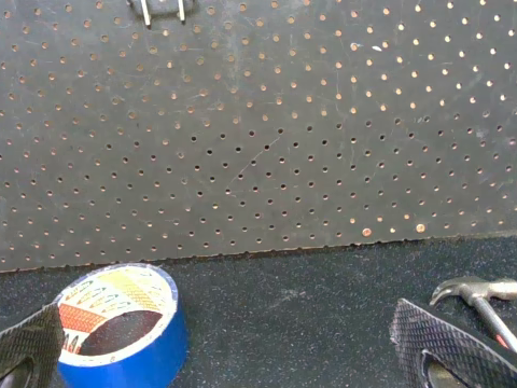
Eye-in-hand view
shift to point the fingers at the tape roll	left 92 mm; down 146 mm
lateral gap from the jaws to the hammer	right 186 mm
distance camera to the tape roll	293 mm
